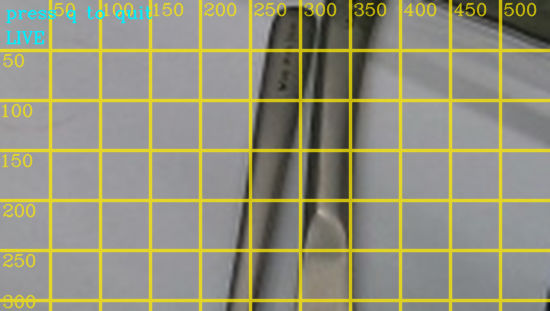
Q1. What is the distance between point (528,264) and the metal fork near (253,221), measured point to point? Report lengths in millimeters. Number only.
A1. 60

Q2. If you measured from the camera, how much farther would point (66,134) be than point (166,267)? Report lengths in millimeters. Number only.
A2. 26

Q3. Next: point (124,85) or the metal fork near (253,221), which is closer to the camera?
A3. metal fork near (253,221)

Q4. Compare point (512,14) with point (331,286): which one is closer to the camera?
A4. point (331,286)

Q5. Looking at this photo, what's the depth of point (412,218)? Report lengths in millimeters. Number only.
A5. 175

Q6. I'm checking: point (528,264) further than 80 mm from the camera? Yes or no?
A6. Yes

